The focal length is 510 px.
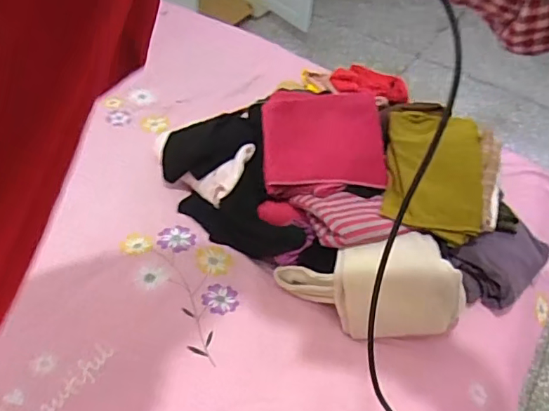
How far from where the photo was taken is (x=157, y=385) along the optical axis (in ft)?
2.49

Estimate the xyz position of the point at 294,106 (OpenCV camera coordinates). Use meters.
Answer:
(0.038, -0.186, 0.961)

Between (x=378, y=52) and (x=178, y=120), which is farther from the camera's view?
(x=378, y=52)

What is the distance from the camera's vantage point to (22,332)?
0.79 m

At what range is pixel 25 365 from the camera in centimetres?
76.6

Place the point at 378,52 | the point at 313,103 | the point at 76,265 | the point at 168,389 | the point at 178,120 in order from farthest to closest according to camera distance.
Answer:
the point at 378,52, the point at 178,120, the point at 313,103, the point at 76,265, the point at 168,389

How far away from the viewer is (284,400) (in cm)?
75.6

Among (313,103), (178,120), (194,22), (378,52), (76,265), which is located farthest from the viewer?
(378,52)

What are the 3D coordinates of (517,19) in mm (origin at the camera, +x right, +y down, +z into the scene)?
(165, -126, 346)

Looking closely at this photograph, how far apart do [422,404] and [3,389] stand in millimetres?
623

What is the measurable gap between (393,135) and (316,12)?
1.75 meters

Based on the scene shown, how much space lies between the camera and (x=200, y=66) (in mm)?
1291

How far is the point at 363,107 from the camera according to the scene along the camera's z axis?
1.01 meters

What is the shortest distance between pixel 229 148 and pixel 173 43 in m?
0.45

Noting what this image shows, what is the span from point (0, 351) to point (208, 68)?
0.81 metres

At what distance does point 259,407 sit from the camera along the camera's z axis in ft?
2.45

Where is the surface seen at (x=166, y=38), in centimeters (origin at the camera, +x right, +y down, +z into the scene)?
(-28.0, -43.5, 132.8)

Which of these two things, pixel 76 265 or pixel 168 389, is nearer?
pixel 168 389

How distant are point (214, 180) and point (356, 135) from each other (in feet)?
0.93

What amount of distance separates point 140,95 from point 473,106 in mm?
1584

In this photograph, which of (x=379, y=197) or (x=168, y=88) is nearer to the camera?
(x=379, y=197)

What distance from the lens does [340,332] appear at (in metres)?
0.85

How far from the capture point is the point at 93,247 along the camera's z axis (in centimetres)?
96.1
